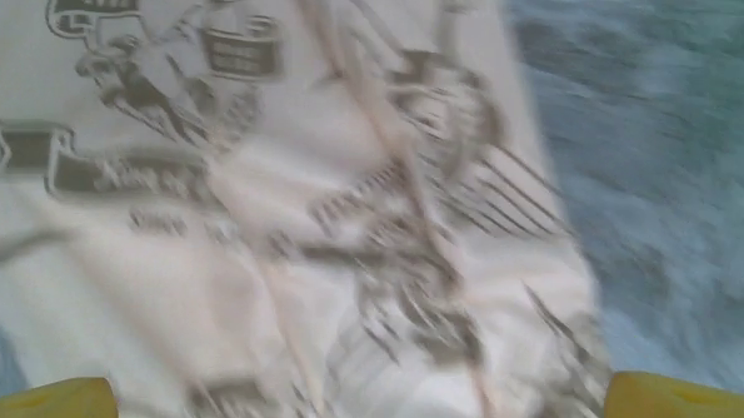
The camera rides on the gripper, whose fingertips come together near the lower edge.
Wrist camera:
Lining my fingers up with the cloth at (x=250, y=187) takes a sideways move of 4 centimeters to the left.
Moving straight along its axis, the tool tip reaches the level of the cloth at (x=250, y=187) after 12 centimeters.
